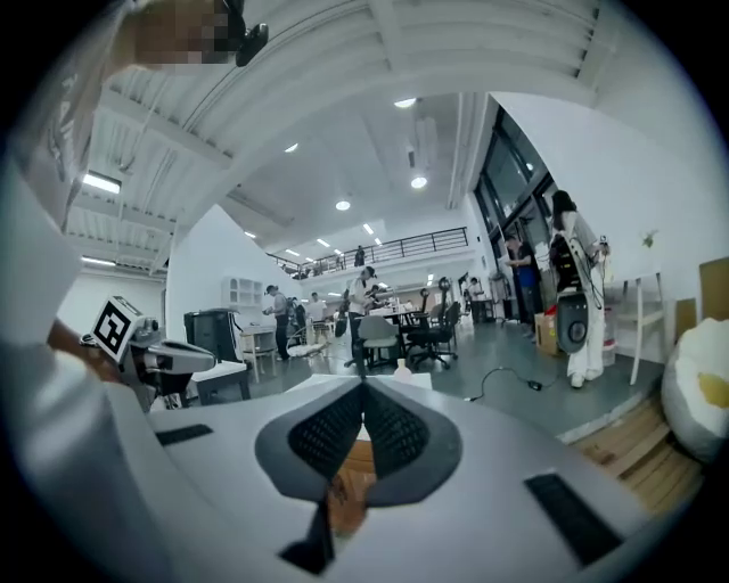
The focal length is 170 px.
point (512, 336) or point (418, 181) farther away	point (418, 181)
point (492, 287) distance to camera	3.95 m
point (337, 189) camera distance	5.66 m
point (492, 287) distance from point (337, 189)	5.91 m
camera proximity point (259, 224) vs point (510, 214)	point (510, 214)
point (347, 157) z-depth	4.44 m
